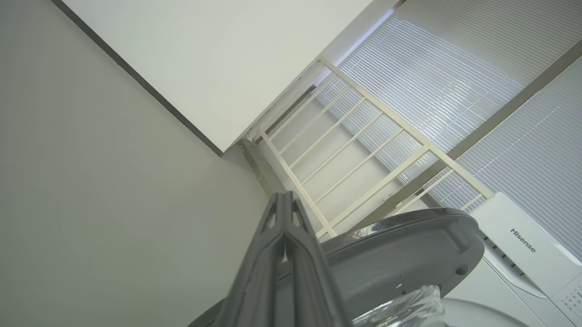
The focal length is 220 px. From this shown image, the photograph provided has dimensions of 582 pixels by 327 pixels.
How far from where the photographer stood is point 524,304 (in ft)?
1.162

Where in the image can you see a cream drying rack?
[354, 145]

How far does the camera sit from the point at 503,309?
36.6cm

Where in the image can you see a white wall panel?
(204,59)

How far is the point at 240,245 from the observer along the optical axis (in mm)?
970
